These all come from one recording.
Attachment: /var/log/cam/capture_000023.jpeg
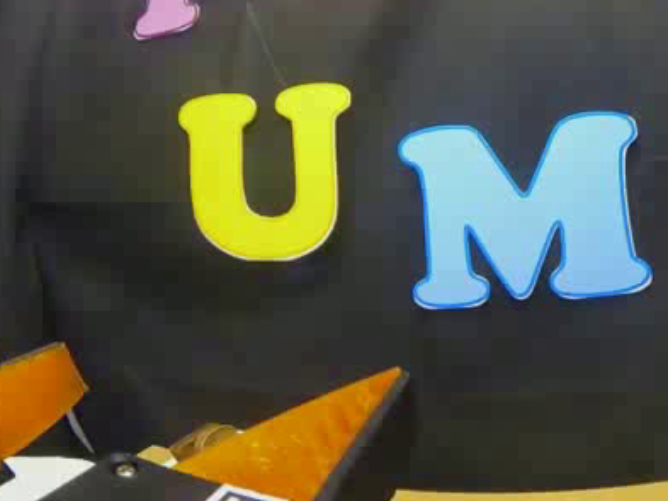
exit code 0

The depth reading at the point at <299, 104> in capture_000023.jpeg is eight hundred seventy-seven millimetres.
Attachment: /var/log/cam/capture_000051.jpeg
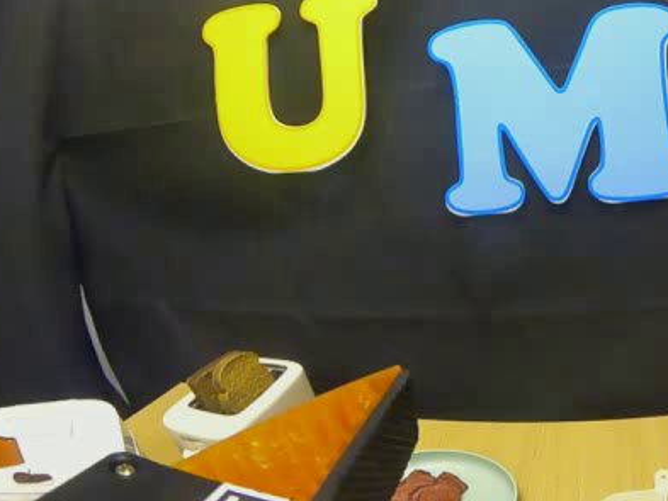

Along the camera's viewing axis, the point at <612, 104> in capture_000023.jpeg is six hundred ninety-eight millimetres out.
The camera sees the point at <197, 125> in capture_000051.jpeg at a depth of nine hundred fourteen millimetres.
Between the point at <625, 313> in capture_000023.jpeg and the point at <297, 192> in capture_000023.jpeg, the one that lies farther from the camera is the point at <297, 192> in capture_000023.jpeg.
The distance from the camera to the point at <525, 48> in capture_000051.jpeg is six hundred sixty-four millimetres.
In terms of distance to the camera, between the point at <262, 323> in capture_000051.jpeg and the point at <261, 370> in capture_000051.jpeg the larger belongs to the point at <262, 323> in capture_000051.jpeg.
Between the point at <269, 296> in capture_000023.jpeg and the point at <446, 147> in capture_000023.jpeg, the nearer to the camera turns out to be the point at <446, 147> in capture_000023.jpeg.
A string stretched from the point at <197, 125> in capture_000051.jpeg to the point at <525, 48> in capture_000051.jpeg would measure five hundred sixty-five millimetres.
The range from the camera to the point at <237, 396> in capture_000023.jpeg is nine hundred sixty-six millimetres.
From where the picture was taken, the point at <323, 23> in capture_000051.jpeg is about seven hundred eighty-five millimetres away.
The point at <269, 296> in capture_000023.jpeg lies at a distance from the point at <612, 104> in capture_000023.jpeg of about six hundred fifty-three millimetres.
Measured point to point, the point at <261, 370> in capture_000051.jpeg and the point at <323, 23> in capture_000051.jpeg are five hundred seventy-eight millimetres apart.
